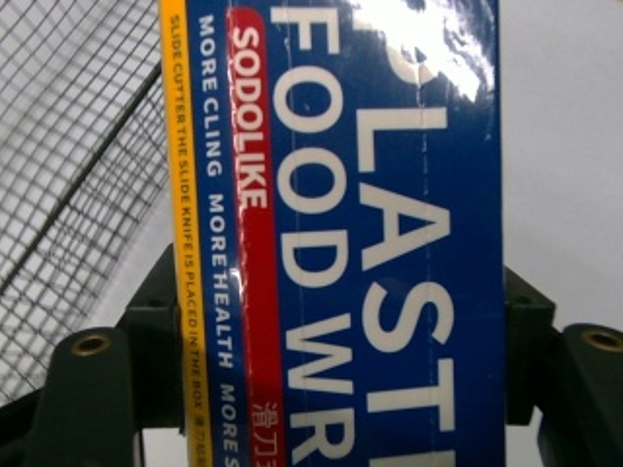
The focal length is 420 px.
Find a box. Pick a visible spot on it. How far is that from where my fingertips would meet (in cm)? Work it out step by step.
Where the fingertips would meet: at (315, 258), depth ≈ 11.2 cm
Box: at (357, 224), depth ≈ 6.8 cm
Forward = object depth - fingertip depth = 6.8 - 11.2 = -4.4 cm
Right of the fingertips ≈ 0.3 cm
Down from the fingertips ≈ -0.8 cm
Distance = sqrt(forward^2 + right^2 + down^2) = sqrt((-4.4)^2 + 0.3^2 + (-0.8)^2) = 4.5 cm
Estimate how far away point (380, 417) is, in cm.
7.1
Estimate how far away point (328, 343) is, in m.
0.07
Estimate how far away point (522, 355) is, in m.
0.07
